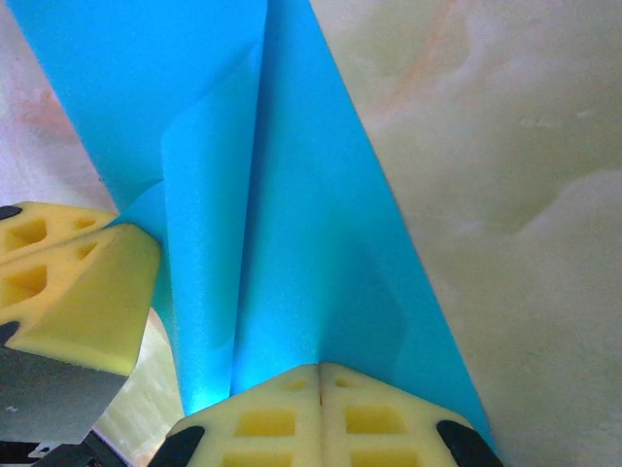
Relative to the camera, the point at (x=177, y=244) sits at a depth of 95 millimeters.
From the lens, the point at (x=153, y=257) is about 109 millimeters away.
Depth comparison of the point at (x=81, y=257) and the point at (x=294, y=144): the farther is the point at (x=81, y=257).
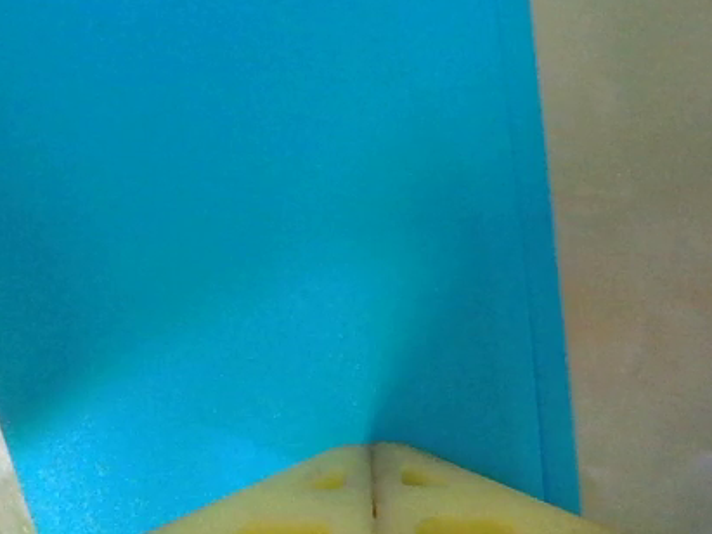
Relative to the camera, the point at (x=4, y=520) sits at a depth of 222 millimeters.
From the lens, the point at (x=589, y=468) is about 76 millimeters away.
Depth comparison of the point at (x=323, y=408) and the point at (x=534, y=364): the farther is the point at (x=323, y=408).
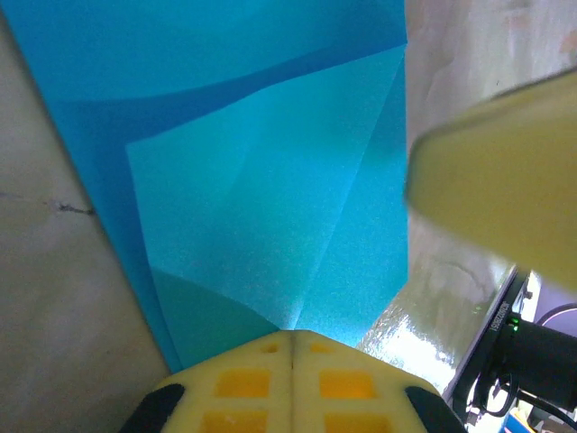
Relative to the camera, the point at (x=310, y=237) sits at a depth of 95 millimeters.
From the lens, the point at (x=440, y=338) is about 213 millimeters away.
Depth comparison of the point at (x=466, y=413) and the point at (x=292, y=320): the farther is the point at (x=466, y=413).
